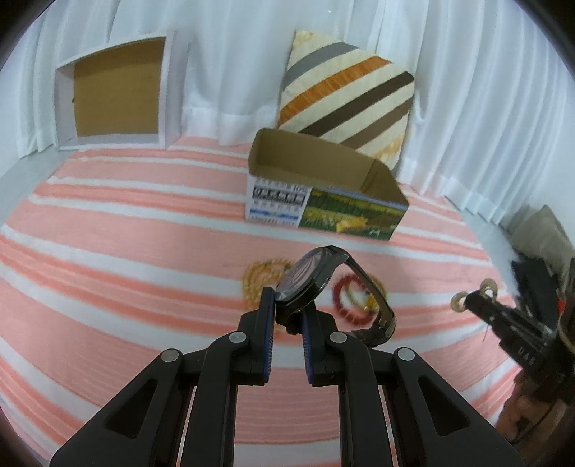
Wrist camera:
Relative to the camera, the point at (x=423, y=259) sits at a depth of 387 mm.
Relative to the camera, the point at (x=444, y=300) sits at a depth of 315 mm.
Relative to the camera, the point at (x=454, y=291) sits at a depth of 338 mm.
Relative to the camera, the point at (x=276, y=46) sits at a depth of 405 mm.
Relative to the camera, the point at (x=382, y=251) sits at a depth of 372 mm.
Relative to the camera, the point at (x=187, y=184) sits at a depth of 383 mm.
